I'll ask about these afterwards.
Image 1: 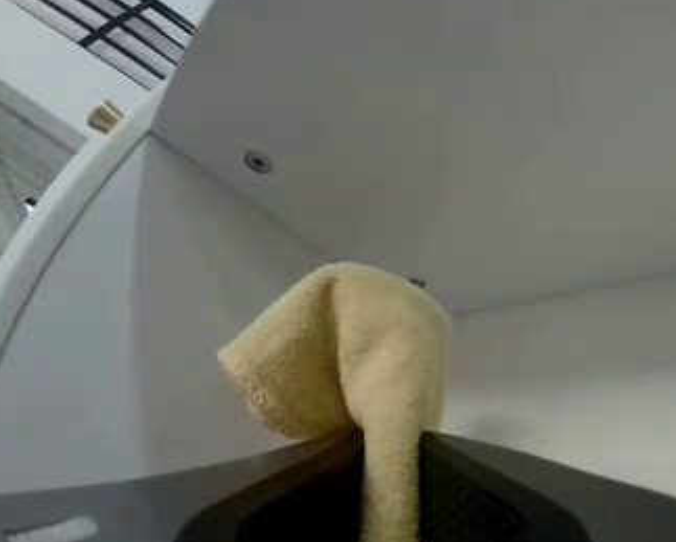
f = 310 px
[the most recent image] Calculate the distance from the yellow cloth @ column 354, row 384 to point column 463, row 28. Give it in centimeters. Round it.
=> Approx. 12 centimeters
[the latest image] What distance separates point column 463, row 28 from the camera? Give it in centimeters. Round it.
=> Approx. 8 centimeters
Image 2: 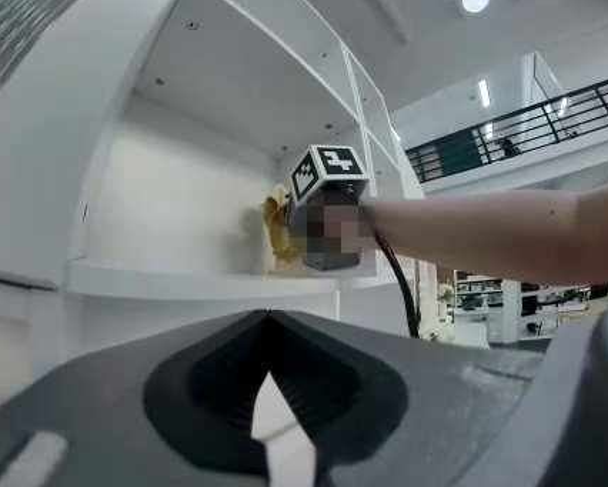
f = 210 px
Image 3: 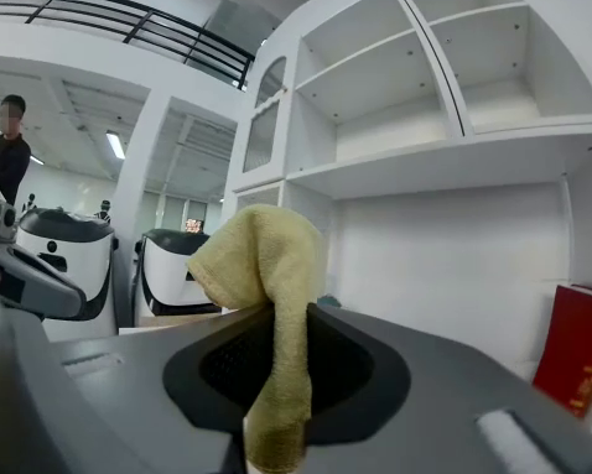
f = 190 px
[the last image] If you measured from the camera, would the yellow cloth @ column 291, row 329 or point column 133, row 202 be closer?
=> The yellow cloth @ column 291, row 329
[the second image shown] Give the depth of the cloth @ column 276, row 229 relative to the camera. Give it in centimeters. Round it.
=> Approx. 42 centimeters
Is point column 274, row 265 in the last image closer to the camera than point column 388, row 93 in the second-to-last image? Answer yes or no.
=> Yes
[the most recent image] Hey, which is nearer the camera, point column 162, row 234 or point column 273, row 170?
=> Point column 273, row 170
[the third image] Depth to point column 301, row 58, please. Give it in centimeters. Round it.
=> Approx. 51 centimeters
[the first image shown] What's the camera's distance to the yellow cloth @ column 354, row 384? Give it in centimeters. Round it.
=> Approx. 10 centimeters
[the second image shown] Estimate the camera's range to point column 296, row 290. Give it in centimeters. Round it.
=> Approx. 20 centimeters
